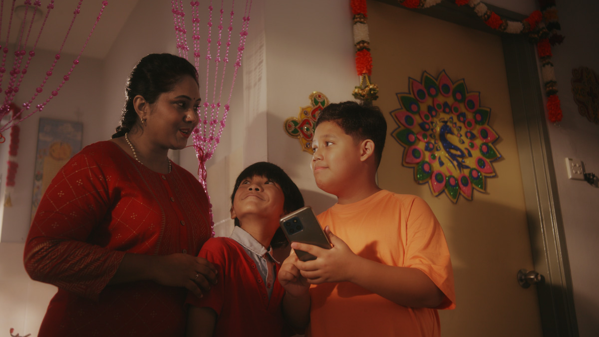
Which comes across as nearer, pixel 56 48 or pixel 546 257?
pixel 546 257

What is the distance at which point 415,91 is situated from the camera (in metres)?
2.13

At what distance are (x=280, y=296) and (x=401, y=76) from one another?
135cm

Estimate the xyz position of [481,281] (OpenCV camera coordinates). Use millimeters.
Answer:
(894, 554, 2068)

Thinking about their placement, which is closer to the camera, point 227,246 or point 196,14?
point 227,246

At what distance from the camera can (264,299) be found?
1.18m

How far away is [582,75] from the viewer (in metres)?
2.63

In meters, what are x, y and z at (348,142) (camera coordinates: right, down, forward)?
(0.15, -0.08, 1.27)

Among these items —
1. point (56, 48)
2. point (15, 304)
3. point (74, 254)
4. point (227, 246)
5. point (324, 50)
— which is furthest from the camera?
point (56, 48)

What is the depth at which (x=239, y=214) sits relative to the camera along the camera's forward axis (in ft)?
4.30

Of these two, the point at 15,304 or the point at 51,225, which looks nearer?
the point at 51,225

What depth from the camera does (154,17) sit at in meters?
2.80

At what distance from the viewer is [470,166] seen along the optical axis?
2166 mm

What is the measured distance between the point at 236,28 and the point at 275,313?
128cm

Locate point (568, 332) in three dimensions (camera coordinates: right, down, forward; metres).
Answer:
(1.32, 0.80, 2.06)

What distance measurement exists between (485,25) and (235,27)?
1462 millimetres

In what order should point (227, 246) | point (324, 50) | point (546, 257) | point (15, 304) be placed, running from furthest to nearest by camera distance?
point (15, 304) > point (546, 257) > point (324, 50) > point (227, 246)

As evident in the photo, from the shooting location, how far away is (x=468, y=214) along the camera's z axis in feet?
6.93

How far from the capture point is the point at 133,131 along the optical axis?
1.23 metres

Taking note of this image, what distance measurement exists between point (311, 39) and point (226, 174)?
2.41 feet

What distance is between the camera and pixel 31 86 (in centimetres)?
357

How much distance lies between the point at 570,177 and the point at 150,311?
2299 mm

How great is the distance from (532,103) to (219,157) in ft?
5.79
